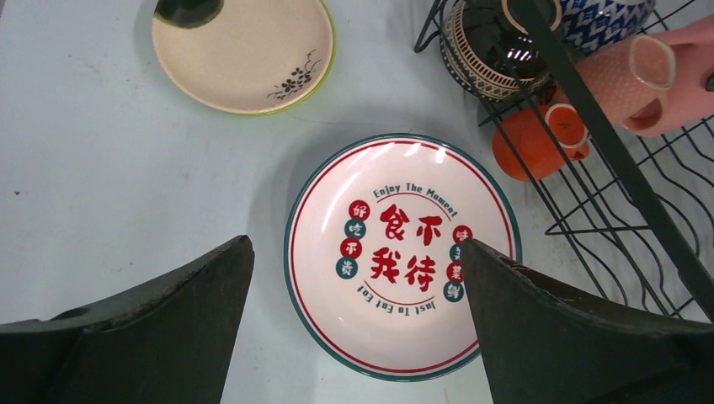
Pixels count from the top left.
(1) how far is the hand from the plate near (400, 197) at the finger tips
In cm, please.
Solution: Right now, the plate near (400, 197) is 17.5 cm from the gripper tips.
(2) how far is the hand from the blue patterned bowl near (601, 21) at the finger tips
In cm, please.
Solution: Right now, the blue patterned bowl near (601, 21) is 35.5 cm from the gripper tips.
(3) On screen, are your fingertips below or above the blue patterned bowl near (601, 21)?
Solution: The fingertips appear below the blue patterned bowl near (601, 21) in the picture.
